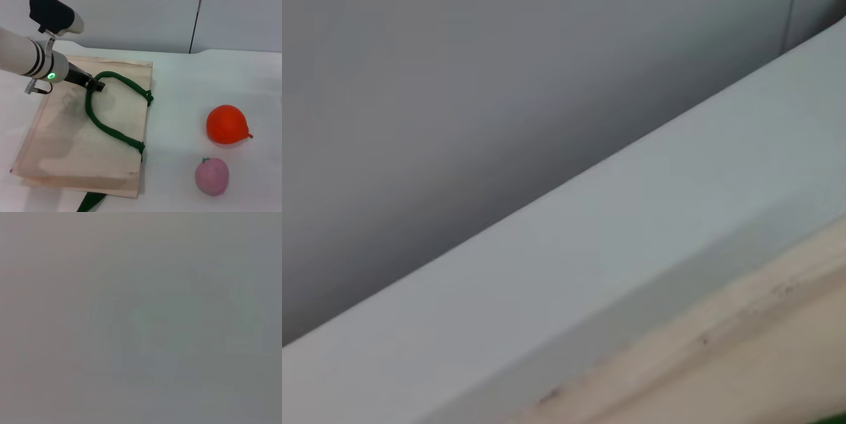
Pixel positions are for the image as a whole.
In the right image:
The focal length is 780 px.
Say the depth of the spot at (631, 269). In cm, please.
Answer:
31.6 centimetres
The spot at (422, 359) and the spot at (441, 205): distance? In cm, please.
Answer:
7.5 centimetres
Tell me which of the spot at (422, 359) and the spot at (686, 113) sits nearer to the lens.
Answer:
the spot at (422, 359)
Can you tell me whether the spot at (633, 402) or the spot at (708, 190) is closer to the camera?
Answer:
the spot at (633, 402)
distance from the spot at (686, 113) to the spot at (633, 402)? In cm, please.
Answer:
18.6 centimetres
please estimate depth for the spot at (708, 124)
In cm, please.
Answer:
35.9 centimetres
